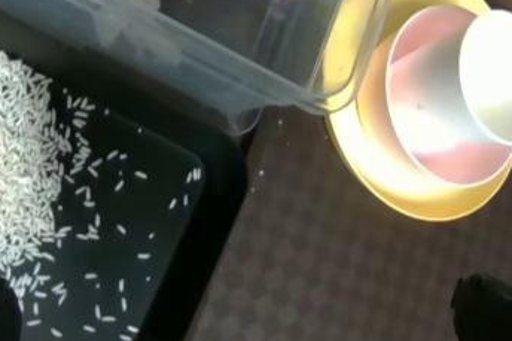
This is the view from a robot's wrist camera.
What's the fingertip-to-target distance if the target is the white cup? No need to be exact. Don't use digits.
Two hundred thirty-three millimetres
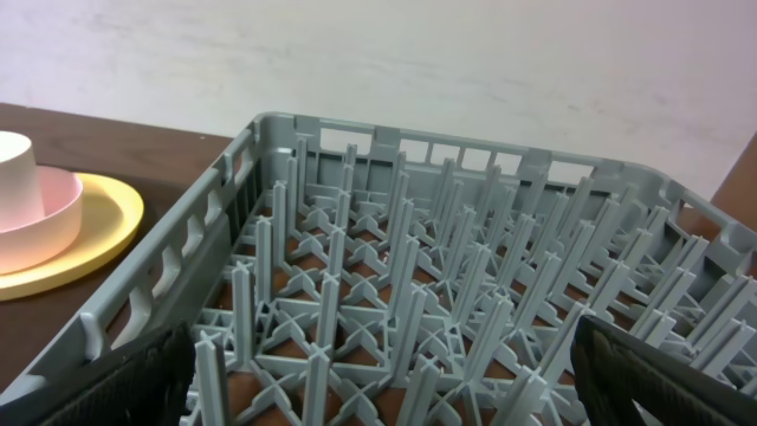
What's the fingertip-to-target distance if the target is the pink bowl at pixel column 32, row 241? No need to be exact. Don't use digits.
Three hundred thirty-two millimetres
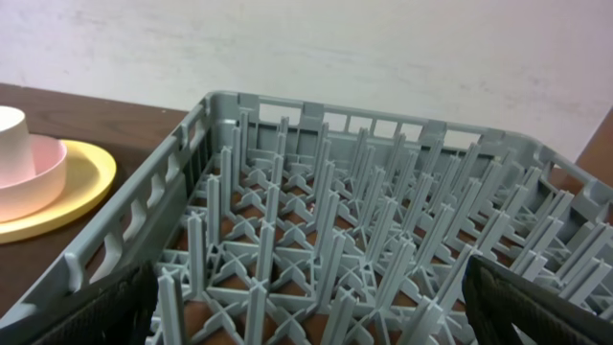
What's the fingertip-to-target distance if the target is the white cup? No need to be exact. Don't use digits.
Three hundred forty-two millimetres
